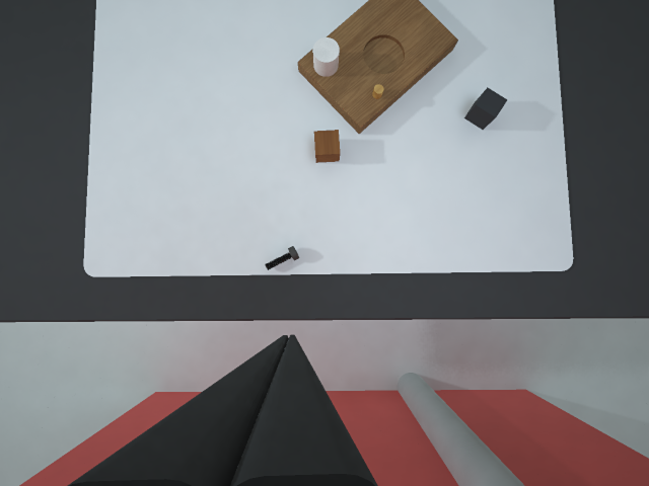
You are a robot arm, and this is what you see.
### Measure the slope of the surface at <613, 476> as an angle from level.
Roughly 90 deg.

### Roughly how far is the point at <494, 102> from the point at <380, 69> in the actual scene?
Roughly 5.0 inches.

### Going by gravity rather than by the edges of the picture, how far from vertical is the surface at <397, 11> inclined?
Roughly 90 deg.

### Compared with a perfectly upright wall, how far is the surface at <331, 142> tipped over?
Roughly 90 deg.

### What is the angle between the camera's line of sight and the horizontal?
Roughly 85 deg.

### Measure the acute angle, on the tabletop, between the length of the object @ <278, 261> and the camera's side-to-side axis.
Roughly 27 deg.

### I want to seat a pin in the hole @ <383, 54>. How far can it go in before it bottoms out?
Roughly 0.2 inches.

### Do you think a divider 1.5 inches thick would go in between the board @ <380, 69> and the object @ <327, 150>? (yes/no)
No.

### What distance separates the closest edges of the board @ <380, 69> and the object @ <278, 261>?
Roughly 5.8 inches.

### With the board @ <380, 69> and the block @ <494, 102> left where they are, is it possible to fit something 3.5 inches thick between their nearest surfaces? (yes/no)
No.

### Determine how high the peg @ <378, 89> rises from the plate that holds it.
Roughly 0.4 inches.

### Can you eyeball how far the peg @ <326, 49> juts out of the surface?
Roughly 1.0 inches.

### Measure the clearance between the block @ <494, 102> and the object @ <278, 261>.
Roughly 9.5 inches.

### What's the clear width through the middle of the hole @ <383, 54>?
Roughly 1.8 inches.

